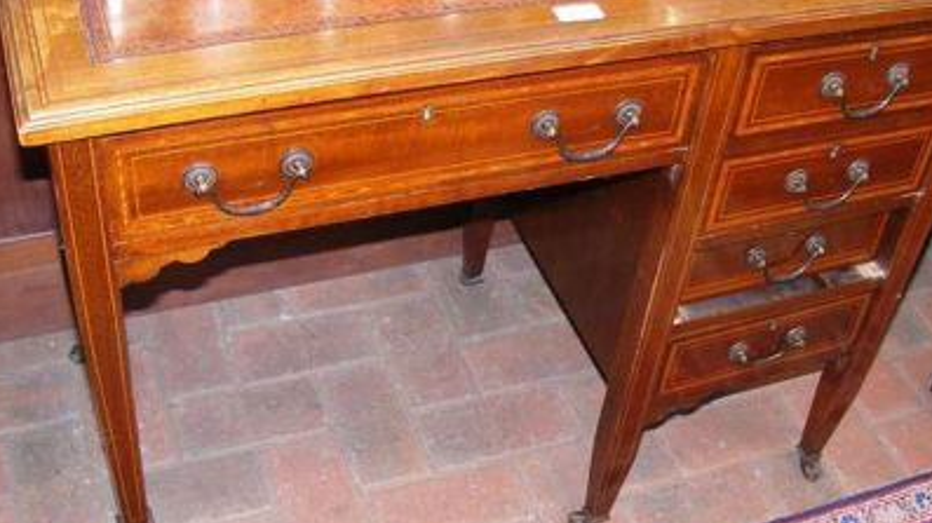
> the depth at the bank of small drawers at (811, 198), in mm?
1866 millimetres
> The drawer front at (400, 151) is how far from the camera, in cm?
162.8 centimetres
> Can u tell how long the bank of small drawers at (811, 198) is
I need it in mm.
439 millimetres
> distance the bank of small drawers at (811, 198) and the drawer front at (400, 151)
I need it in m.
0.472 metres
